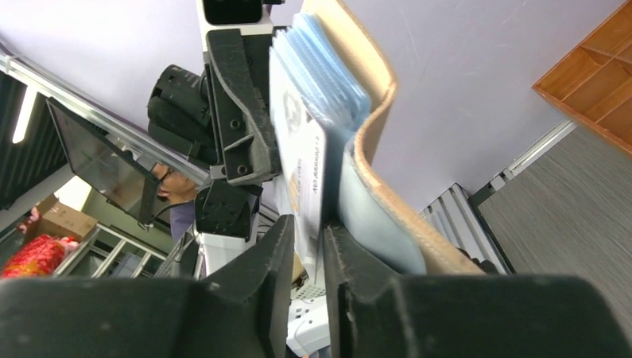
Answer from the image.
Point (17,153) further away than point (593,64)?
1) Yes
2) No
1
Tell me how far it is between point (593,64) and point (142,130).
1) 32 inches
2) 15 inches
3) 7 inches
1
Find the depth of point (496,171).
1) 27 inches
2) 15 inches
1
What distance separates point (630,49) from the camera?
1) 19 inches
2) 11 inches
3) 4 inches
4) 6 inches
1
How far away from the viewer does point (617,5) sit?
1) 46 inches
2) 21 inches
2
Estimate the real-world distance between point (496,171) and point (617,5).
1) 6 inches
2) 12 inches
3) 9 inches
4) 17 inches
2
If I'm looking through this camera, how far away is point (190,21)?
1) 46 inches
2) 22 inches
2
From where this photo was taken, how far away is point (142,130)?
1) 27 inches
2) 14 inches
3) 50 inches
1
